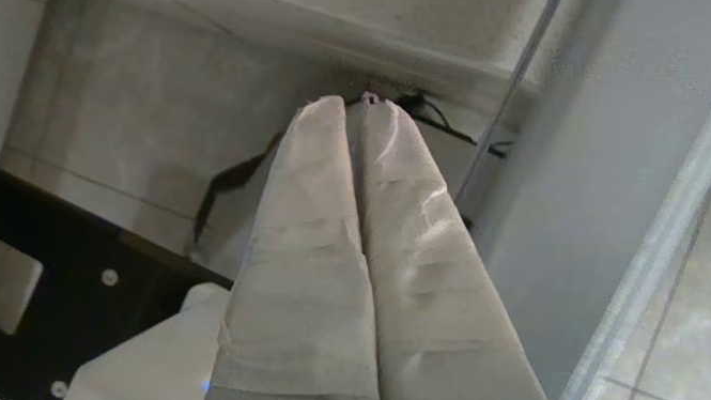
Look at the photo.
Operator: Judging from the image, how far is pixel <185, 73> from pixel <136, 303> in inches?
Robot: 28.6 inches
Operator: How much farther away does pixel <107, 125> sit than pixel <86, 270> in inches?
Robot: 28.5 inches
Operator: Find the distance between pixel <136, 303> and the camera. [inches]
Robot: 17.4 inches
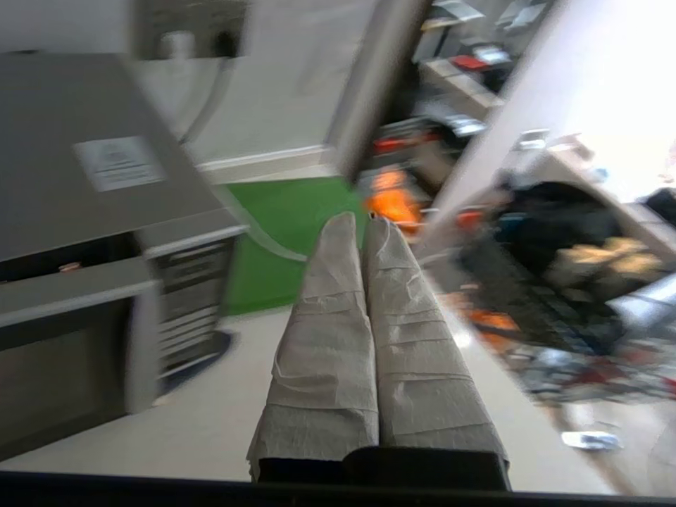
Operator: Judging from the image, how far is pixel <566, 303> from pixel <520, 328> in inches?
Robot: 5.2 inches
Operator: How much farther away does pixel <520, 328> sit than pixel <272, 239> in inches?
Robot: 13.9 inches
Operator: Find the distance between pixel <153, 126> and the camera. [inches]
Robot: 21.3 inches
